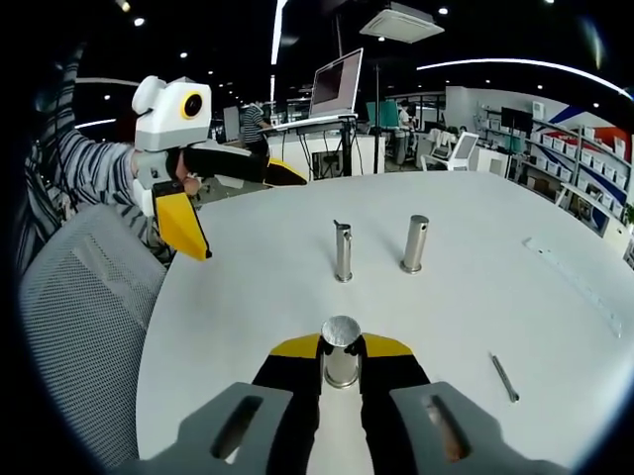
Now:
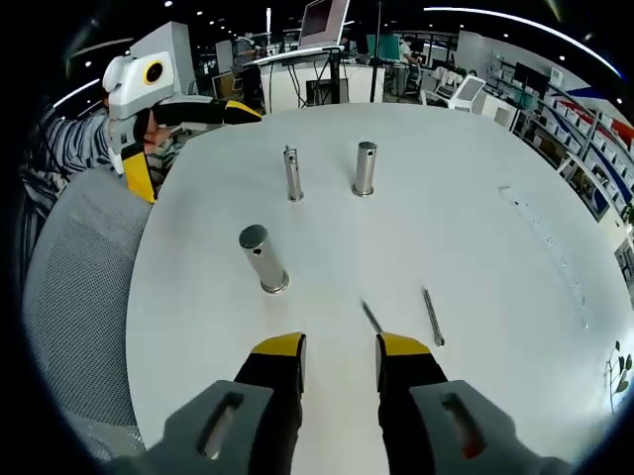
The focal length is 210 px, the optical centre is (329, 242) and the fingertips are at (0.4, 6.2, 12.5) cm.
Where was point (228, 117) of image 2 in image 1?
[270, 176]
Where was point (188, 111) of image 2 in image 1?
[223, 162]
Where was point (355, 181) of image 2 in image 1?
[403, 257]
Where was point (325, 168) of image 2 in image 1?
[366, 245]
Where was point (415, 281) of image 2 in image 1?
[481, 350]
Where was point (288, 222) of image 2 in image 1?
[340, 305]
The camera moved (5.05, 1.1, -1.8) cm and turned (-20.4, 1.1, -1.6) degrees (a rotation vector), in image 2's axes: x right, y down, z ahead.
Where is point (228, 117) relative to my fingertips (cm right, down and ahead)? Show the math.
Match in image 1: (270, 176)
Lens distortion: too large to triangulate
Depth: about 18.9 cm
Right of the camera: about -11.7 cm
Down from the camera: about -14.4 cm
From the fingertips = (right, down, depth) - fingertips = (-11.7, -14.4, 18.9) - (0.4, 6.2, 12.5) = (-12.1, -20.6, 6.4) cm
Would the fingertips close on that exact spot? no
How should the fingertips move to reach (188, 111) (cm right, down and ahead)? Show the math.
Match in image 1: (223, 162)
Lens distortion: too large to triangulate
Depth: about 16.2 cm
Right of the camera: about -16.1 cm
Down from the camera: about -14.9 cm
From the fingertips = (right, down, depth) - fingertips = (-16.1, -14.9, 16.2) - (0.4, 6.2, 12.5) = (-16.5, -21.1, 3.7) cm
Would the fingertips close on that exact spot? no
